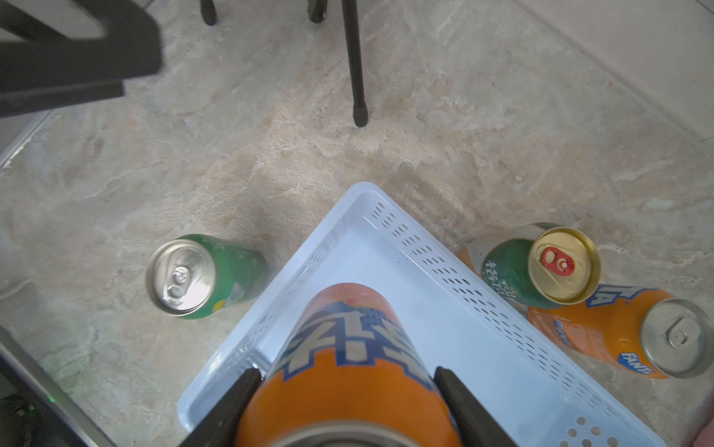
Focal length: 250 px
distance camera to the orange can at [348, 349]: 0.070m.
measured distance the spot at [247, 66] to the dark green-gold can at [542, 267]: 0.395m.
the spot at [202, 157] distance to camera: 0.324m.
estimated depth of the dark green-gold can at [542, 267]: 0.190m.
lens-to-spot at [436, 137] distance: 0.320m.
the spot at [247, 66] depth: 0.337m.
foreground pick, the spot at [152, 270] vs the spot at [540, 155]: The spot at [152, 270].
